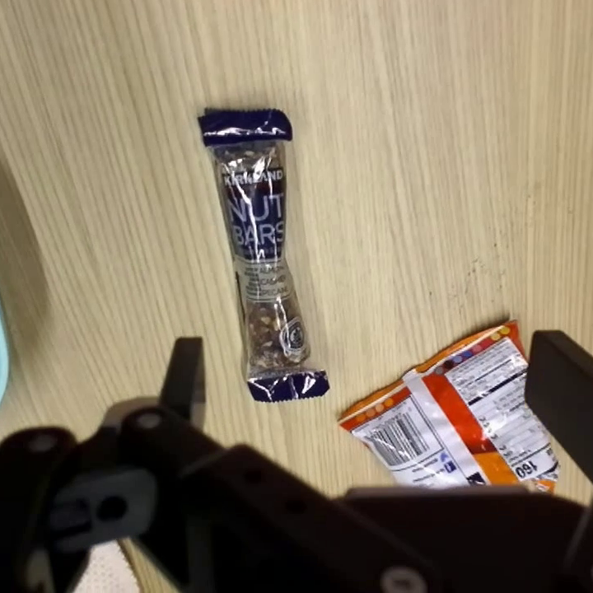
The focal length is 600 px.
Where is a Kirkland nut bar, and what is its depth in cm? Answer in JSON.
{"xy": [245, 134], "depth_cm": 29.6}
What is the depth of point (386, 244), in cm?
34.1
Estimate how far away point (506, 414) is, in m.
0.344
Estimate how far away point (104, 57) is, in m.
0.290
